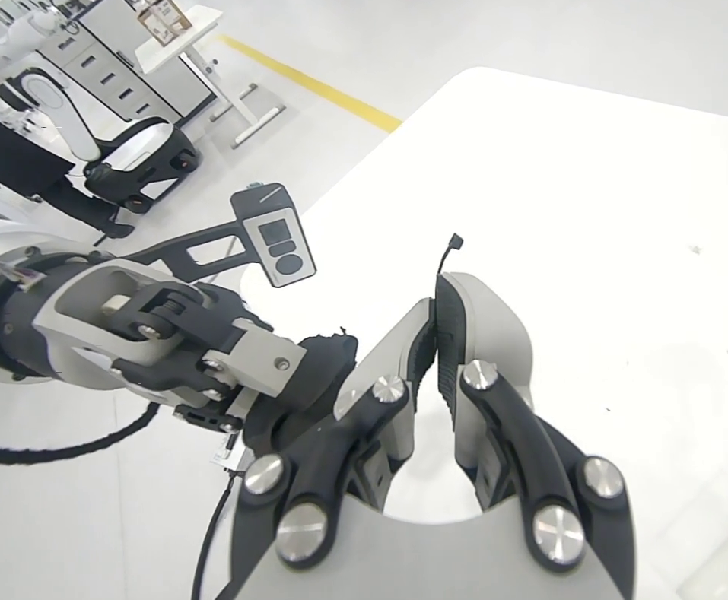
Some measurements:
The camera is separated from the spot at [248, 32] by 13.4 ft.
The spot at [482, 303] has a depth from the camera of 0.3 ft.
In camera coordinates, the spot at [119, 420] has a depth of 6.2 ft.
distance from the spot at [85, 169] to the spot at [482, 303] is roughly 11.1 ft
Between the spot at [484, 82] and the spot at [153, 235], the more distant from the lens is the spot at [153, 235].
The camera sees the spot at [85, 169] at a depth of 9.1 ft.
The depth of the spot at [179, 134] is 9.3 ft.
